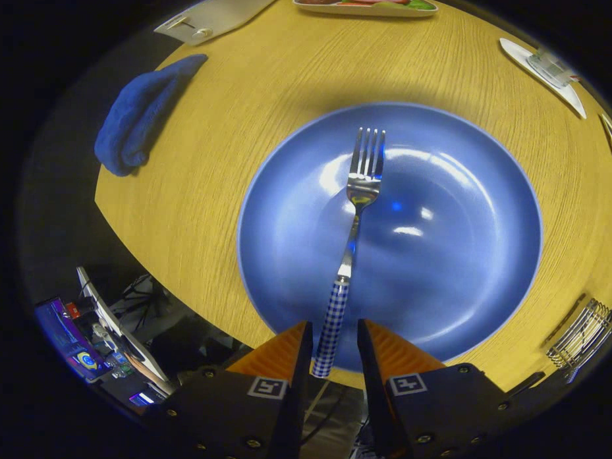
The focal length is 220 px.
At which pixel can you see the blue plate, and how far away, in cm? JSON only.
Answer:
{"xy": [468, 270], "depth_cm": 11.5}

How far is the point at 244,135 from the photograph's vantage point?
0.507 ft

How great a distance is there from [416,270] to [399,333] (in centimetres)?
5.6

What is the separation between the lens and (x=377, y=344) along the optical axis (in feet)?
0.308

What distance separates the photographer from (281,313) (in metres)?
0.135

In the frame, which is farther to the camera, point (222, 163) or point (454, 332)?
point (222, 163)

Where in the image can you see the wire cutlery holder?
(581, 334)

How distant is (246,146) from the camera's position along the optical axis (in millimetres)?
155

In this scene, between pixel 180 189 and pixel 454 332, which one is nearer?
pixel 454 332

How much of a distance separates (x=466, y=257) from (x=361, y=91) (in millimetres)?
157

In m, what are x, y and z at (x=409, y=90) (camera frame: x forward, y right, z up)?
(0.114, 0.071, 0.121)

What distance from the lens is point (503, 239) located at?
10.1cm

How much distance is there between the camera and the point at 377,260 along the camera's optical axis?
0.130m

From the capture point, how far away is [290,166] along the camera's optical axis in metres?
0.128

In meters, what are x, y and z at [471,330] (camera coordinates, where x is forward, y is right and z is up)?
(0.101, 0.112, -0.081)

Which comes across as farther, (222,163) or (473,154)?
(222,163)

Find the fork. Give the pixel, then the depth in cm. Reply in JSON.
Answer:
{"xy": [350, 257], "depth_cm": 12.5}

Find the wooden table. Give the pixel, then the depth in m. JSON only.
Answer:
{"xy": [204, 191], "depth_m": 0.172}

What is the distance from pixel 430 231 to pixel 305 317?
10.8 centimetres

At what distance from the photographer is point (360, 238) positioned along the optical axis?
13.3 cm

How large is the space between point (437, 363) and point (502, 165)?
134mm
